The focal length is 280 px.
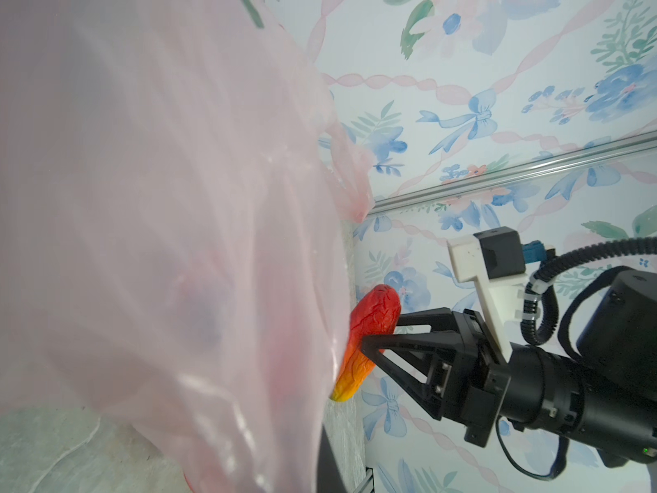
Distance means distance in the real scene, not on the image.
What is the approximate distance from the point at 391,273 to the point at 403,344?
0.680 m

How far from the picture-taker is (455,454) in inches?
27.76

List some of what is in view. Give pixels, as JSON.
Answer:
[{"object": "plastic bag", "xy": [108, 214]}]

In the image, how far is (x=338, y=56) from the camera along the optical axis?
51.3 centimetres

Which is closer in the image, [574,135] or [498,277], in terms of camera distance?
[498,277]

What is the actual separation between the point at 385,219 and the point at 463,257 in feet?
2.517

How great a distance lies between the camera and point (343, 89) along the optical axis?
57.8 centimetres

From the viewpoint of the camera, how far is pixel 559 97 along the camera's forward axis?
64.2 centimetres

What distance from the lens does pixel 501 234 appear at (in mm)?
215

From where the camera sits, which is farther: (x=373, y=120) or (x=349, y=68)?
(x=373, y=120)

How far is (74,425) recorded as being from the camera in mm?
181

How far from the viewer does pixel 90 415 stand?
0.191m

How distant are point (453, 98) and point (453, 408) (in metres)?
0.596

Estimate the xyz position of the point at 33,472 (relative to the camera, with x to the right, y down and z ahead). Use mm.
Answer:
(-193, 138, 158)

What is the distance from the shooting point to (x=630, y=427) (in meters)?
0.210

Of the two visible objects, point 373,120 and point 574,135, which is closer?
point 373,120

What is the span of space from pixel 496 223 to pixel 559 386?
707 millimetres

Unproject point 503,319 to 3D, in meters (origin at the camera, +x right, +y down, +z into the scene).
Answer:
(0.135, 0.054, 0.227)
